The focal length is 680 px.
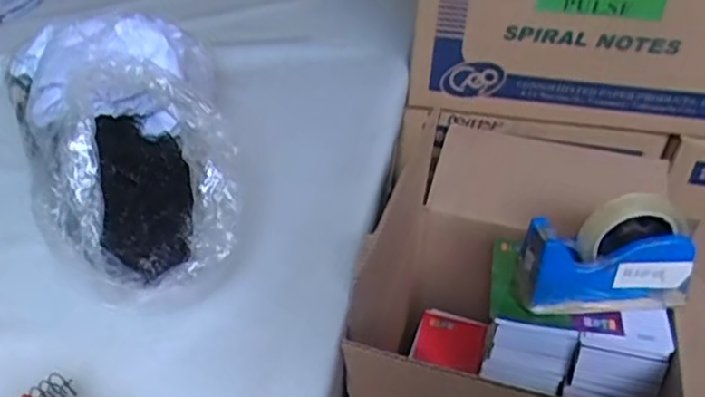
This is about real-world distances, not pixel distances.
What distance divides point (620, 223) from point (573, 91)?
22.1 centimetres

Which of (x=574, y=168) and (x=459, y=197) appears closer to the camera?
(x=574, y=168)

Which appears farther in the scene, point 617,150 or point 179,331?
point 617,150

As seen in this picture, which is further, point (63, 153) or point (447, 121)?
point (447, 121)

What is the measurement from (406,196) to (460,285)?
136 millimetres

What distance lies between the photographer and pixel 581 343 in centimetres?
68.3

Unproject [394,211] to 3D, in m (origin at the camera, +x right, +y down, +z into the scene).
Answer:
(0.050, 0.016, 0.818)

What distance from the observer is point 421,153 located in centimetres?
91.4

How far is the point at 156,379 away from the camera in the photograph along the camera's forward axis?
17.71 inches

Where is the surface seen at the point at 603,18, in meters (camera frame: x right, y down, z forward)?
(0.279, -0.201, 0.766)

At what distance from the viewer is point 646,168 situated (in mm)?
873

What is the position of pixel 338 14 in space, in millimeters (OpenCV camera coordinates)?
(-21, -270, 986)

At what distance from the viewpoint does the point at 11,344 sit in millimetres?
470

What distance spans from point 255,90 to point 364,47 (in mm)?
227

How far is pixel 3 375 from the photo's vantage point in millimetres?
452

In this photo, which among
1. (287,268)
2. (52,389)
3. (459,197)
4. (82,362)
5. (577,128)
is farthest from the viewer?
(459,197)

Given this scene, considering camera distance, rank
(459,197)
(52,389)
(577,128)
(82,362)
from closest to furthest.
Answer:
(52,389) → (82,362) → (577,128) → (459,197)

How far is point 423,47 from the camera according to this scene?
2.711 ft

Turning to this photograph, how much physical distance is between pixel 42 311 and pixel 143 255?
0.09 metres

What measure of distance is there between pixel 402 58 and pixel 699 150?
377mm

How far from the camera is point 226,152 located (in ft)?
1.72

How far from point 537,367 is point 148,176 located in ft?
1.47

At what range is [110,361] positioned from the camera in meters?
0.46
